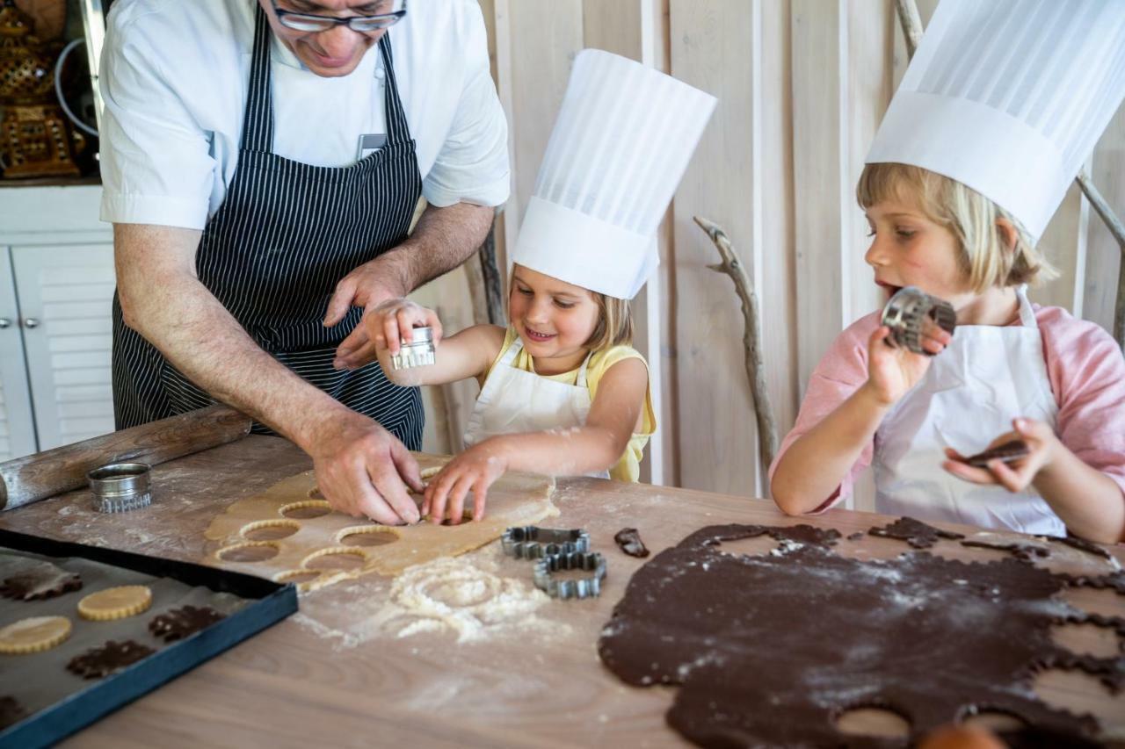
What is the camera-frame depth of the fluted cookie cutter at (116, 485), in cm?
150.5
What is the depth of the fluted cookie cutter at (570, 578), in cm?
114.6
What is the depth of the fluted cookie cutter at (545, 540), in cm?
126.5
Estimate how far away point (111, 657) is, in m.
0.97
